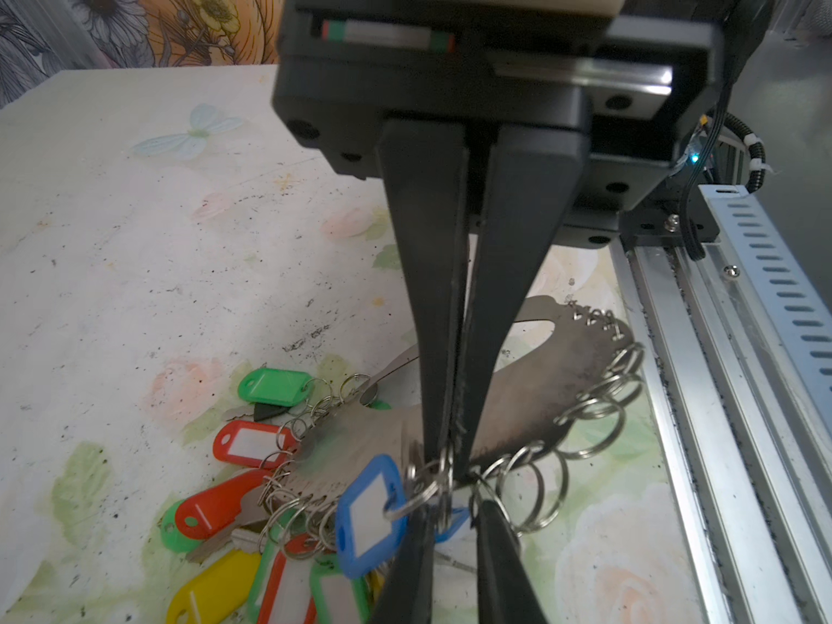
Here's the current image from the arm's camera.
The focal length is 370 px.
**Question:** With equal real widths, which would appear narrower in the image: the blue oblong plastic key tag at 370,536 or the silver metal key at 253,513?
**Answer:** The silver metal key.

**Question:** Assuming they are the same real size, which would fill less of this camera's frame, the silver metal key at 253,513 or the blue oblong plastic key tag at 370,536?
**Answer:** The silver metal key.

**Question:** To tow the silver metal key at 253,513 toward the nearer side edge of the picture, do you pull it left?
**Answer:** Yes.

